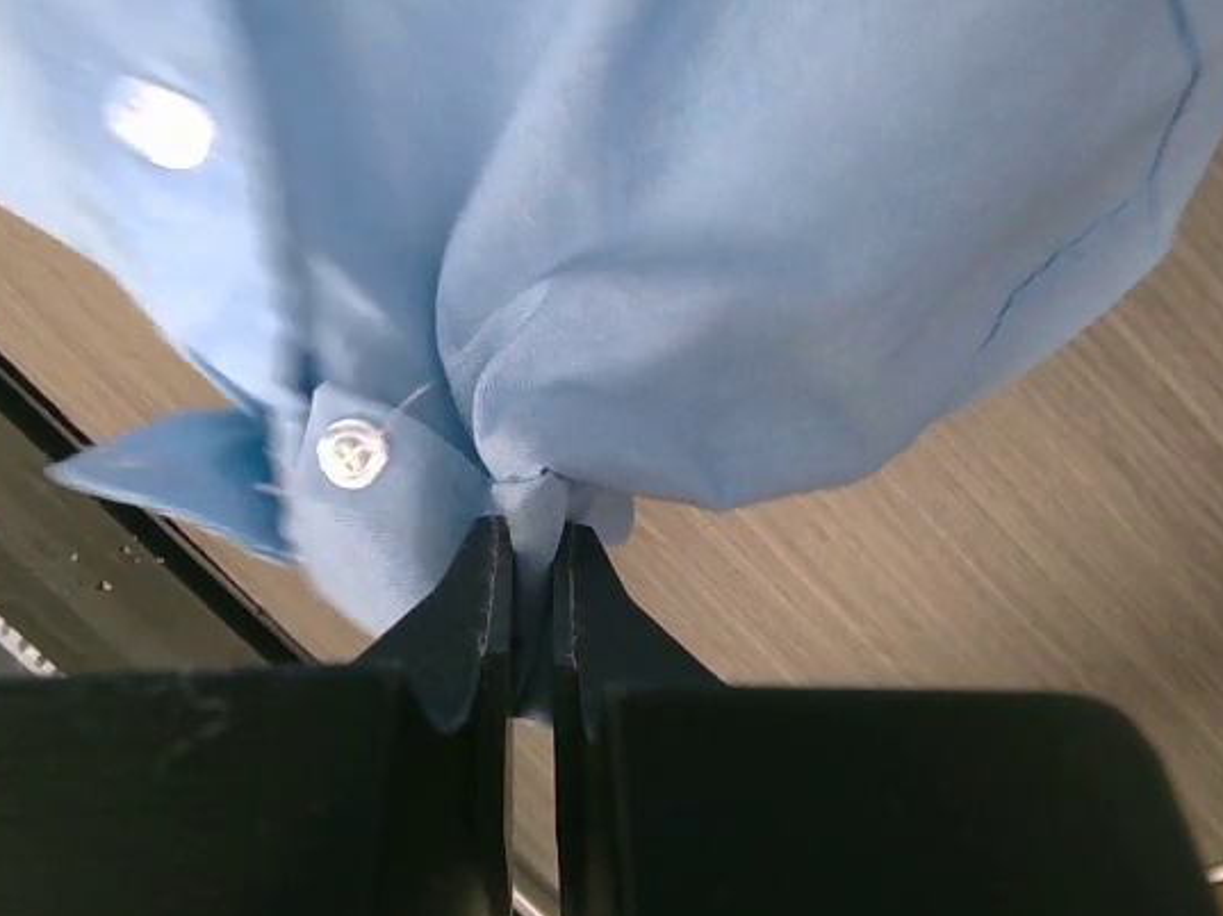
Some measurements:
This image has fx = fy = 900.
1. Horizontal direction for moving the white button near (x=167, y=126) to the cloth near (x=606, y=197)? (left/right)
right
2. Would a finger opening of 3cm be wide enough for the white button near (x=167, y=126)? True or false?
True.
